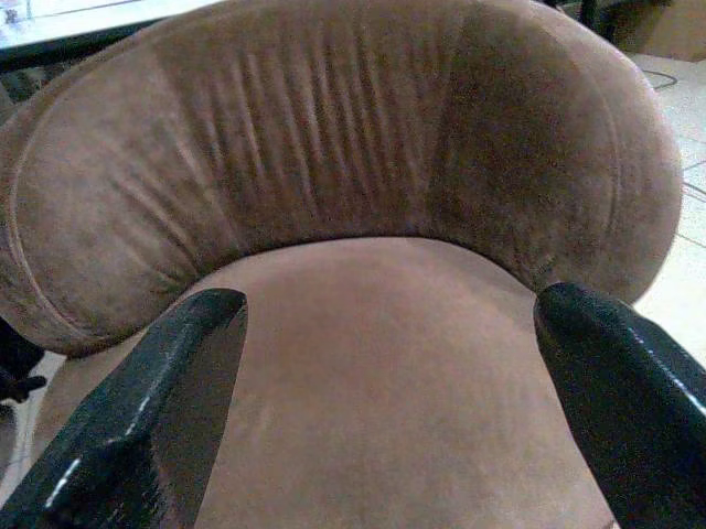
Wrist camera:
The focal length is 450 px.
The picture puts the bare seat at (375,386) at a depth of 19.0 inches.
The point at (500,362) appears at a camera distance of 19.6 inches.
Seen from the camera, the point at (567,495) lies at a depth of 16.1 inches.
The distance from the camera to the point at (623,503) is 2.8 inches.
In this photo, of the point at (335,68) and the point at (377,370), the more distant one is the point at (335,68).
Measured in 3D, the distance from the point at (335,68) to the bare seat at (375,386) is 17.8 inches.
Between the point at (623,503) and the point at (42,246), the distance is 24.4 inches.
